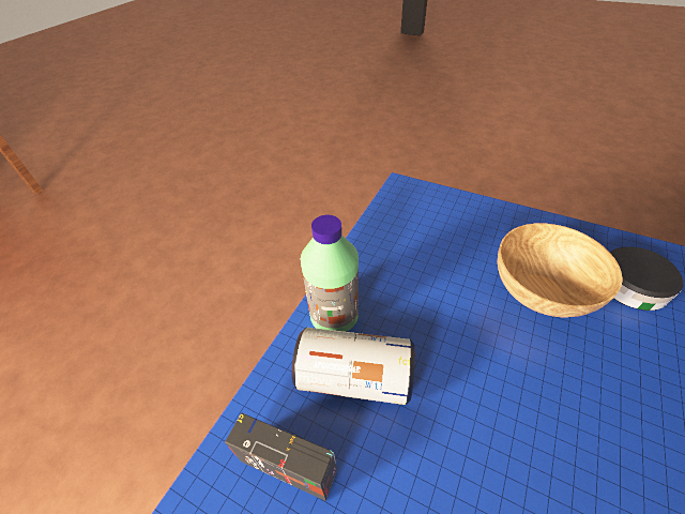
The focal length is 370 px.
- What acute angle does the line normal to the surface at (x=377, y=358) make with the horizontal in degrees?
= 79
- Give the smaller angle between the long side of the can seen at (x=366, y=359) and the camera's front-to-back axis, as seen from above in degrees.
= 79
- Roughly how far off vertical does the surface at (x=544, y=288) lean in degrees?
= 90
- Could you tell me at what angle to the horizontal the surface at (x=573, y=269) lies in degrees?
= 47
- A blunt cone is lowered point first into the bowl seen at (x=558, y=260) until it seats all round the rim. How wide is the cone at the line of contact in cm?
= 13.2
